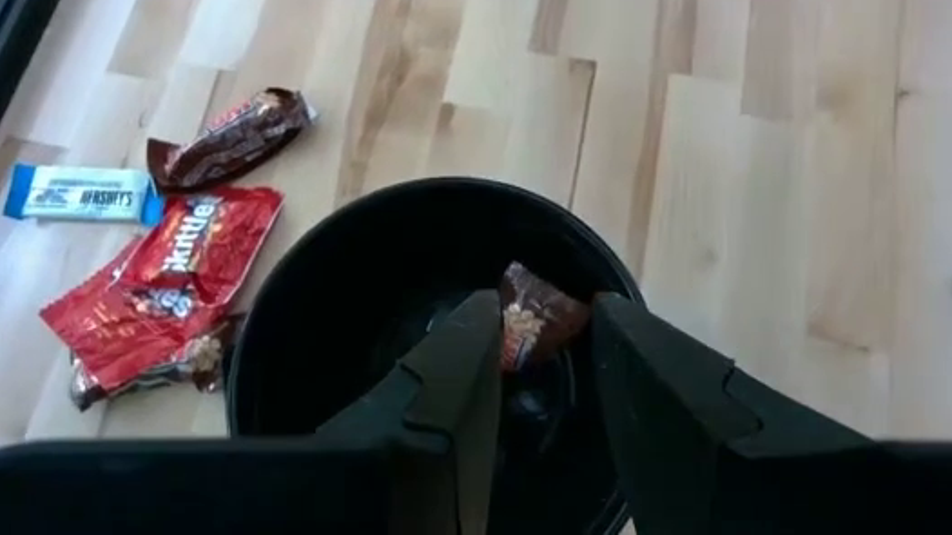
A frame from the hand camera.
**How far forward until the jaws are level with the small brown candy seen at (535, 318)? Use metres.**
Around 0.122 m forward.

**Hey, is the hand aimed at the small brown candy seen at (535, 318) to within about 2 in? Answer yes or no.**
No.

